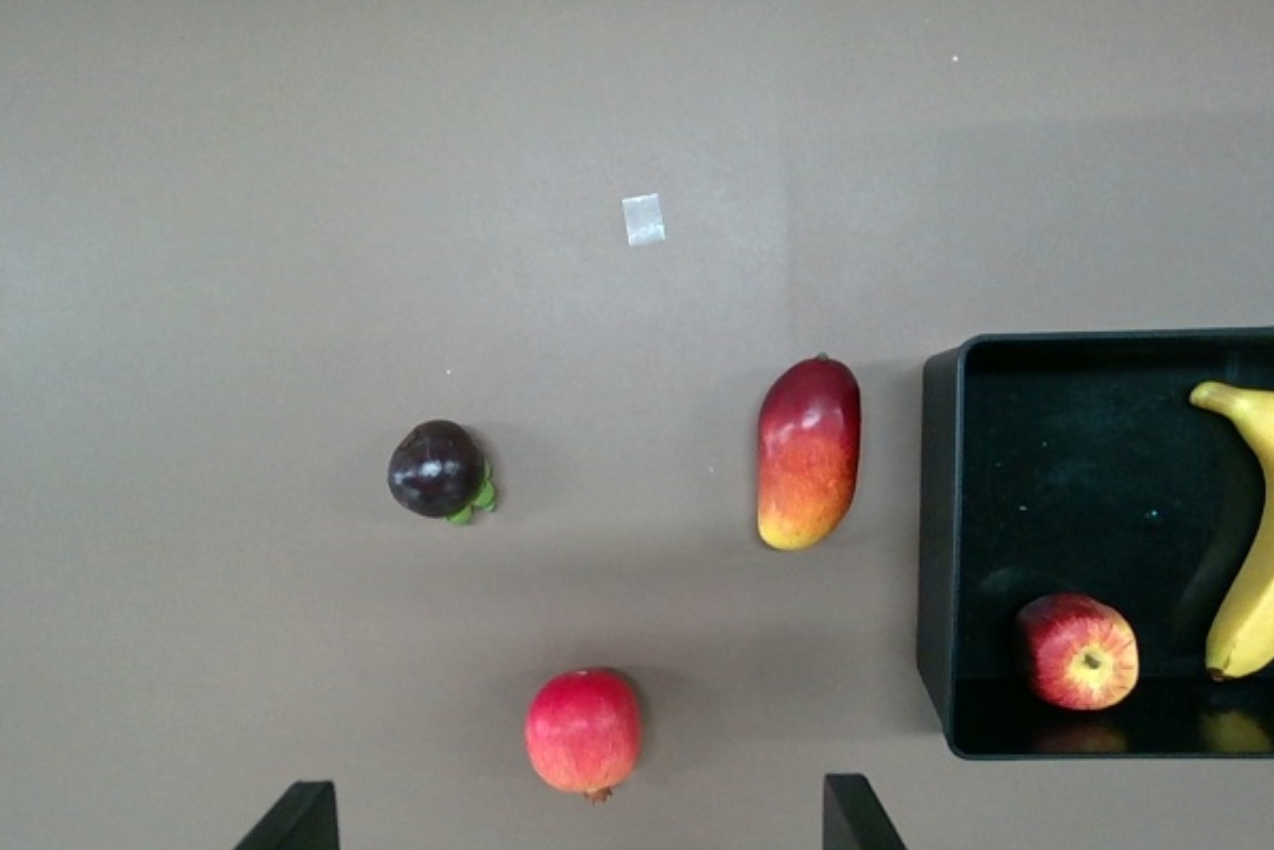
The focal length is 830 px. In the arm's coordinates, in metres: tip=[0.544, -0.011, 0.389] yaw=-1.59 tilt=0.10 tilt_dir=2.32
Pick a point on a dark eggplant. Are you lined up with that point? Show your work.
Dark eggplant: at (440, 466)
Going straight down, the gripper lands at: (663, 485)
Offset right in the image ≈ -0.135 m
Offset up in the image ≈ 0.022 m
Image right, in the arm's axes = (cos(yaw), sin(yaw)) = (cos(-1.59), sin(-1.59)) = (-0.019, -1.000)
Image up, in the arm's axes = (-sin(yaw), cos(yaw)) = (1.000, -0.019)
Move = offset right × image right + offset up × image up = -0.135 × (-0.019, -1.000) + 0.022 × (1.000, -0.019) = (0.025, 0.135) m
Target = tip + move = (0.544, -0.011) + (0.025, 0.135) = (0.569, 0.124) m
Distance to move = √(0.025² + 0.135²) = 0.137 m
Lined up (within 0.02 m)? 0.137 ≥ 0.02, so no
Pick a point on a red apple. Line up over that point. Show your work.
Red apple: at (1077, 647)
Going straight down, the gripper lands at: (663, 485)
Offset right in the image ≈ 0.251 m
Offset up in the image ≈ -0.092 m
Image right, in the arm's axes = (cos(yaw), sin(yaw)) = (cos(-1.59), sin(-1.59)) = (-0.019, -1.000)
Image up, in the arm's axes = (-sin(yaw), cos(yaw)) = (1.000, -0.019)
Move = offset right × image right + offset up × image up = 0.251 × (-0.019, -1.000) + (-0.092) × (1.000, -0.019) = (-0.097, -0.249) m
Target = tip + move = (0.544, -0.011) + (-0.097, -0.249) = (0.447, -0.260) m
Distance to move = √((-0.097)² + (-0.249)²) = 0.267 m
Already lined up (within 0.02 m)? 0.267 ≥ 0.02, so no
